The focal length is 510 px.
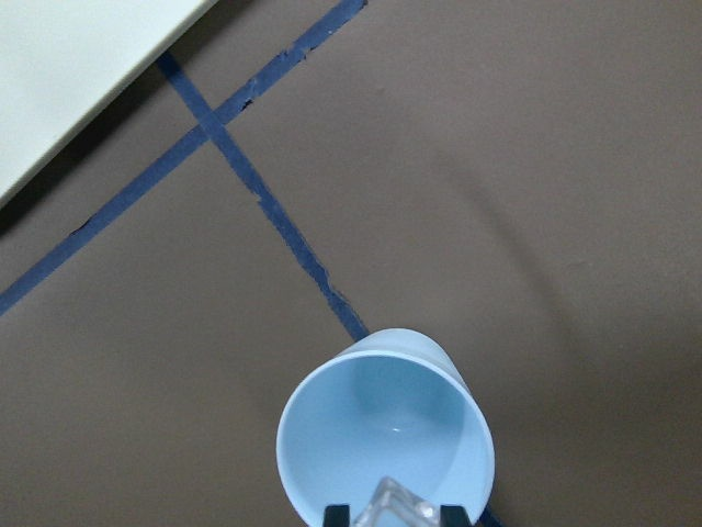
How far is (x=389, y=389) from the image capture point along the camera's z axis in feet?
0.825

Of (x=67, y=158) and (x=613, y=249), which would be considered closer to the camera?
(x=613, y=249)

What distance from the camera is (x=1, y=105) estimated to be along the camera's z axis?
280 mm

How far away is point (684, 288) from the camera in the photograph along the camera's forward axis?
231 millimetres

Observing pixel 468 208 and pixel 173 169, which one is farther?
pixel 173 169

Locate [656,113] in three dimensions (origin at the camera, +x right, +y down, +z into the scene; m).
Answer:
(0.136, -0.066, 0.226)

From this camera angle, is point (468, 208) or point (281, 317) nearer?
point (468, 208)

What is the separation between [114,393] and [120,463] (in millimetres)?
41

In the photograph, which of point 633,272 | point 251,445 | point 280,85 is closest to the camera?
point 633,272

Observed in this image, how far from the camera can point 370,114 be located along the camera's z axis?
0.248 metres

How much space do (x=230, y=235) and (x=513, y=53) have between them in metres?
0.164

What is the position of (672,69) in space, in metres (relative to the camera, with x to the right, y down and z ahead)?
(0.142, -0.085, 0.223)

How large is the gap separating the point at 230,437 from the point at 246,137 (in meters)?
0.161

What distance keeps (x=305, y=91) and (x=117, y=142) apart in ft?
0.349

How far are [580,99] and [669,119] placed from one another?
3.9 cm

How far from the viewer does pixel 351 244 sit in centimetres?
25.5

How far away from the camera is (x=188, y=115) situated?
10.39 inches

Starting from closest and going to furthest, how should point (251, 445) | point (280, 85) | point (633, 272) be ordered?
point (633, 272) < point (280, 85) < point (251, 445)

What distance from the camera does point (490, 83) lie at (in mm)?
237

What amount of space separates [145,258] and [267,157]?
8.8cm

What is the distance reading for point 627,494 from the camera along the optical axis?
0.243 metres

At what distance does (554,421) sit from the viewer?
24.6 centimetres

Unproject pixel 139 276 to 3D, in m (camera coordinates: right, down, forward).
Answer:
(-0.116, 0.008, 0.277)
